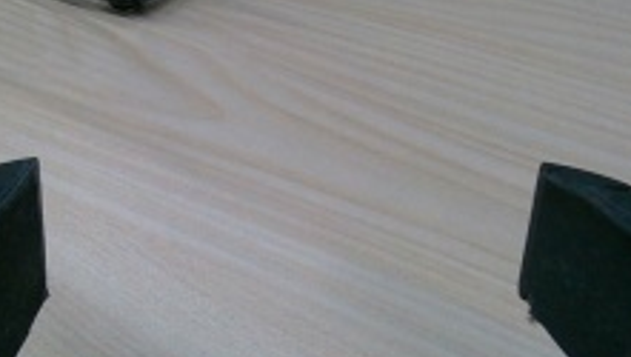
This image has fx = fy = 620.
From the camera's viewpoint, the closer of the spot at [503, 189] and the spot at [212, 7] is the spot at [503, 189].
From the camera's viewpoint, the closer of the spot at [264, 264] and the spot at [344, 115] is the spot at [264, 264].
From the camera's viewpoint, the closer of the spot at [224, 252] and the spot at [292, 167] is the spot at [224, 252].
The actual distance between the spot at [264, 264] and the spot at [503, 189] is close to 3 inches.
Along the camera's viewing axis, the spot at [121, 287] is 6 inches out.
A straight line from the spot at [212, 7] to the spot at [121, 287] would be 5 inches long.
